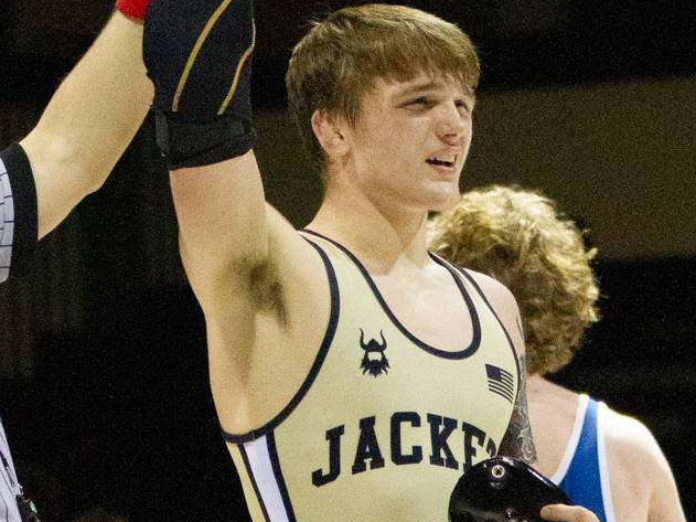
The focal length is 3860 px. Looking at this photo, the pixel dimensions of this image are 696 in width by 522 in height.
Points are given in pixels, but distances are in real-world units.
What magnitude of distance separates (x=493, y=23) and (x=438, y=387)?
23.5 feet

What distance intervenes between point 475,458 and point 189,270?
388 mm

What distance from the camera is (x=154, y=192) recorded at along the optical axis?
1197cm

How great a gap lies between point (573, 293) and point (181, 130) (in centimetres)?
193

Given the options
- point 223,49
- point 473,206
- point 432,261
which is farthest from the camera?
point 473,206

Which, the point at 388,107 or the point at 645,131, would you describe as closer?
the point at 388,107

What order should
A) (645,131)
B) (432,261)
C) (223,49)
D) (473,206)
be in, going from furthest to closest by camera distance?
(645,131) → (473,206) → (432,261) → (223,49)

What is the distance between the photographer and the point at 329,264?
14.2 ft

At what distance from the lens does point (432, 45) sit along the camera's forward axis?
446 cm

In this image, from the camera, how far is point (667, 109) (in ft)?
36.0

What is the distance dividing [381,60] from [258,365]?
44cm

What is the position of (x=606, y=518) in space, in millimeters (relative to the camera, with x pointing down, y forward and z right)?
(362, 5441, 363)

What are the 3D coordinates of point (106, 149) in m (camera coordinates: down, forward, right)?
(-0.14, 4.97, -0.31)

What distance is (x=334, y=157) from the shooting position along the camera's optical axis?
4.55 meters

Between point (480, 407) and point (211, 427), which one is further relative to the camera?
point (211, 427)

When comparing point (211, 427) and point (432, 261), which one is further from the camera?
point (211, 427)

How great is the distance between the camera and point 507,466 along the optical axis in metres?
3.99

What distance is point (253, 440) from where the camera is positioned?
4.22 metres

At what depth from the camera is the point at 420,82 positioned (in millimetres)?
4436

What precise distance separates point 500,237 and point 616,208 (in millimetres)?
5269

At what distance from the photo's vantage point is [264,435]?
13.8 ft

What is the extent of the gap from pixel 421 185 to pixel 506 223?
1431 millimetres

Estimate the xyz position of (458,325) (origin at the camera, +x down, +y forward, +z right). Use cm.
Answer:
(7, 448, 13)
